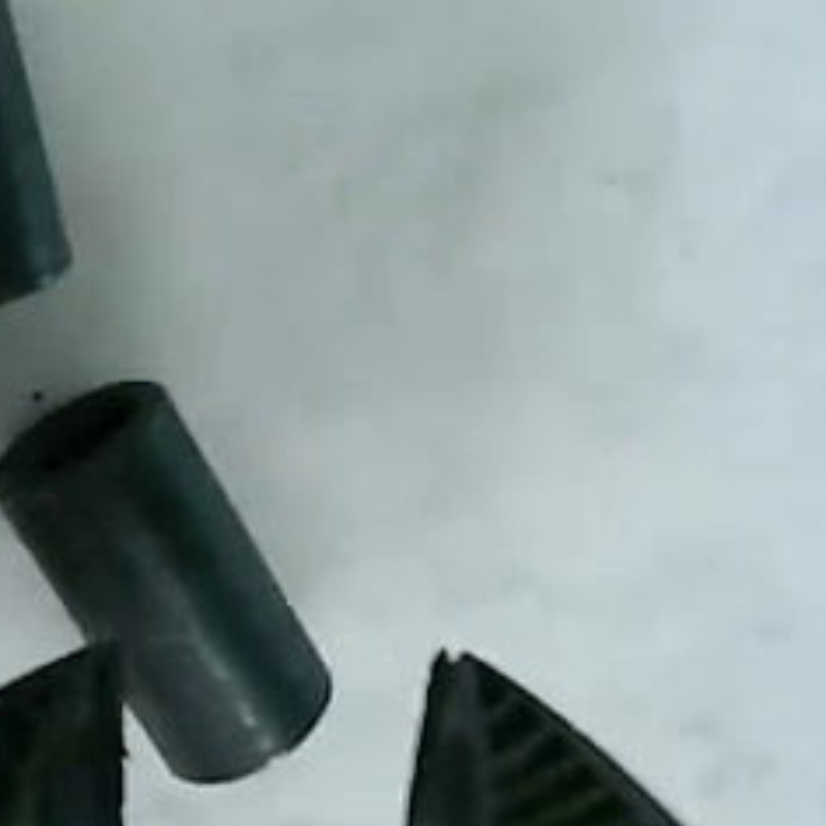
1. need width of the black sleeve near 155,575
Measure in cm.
About 1.8 cm across.
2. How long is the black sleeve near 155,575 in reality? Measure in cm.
I'd say 3.9 cm.
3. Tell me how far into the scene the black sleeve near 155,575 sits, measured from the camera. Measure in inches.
It's roughly 5.5 in from the lens.
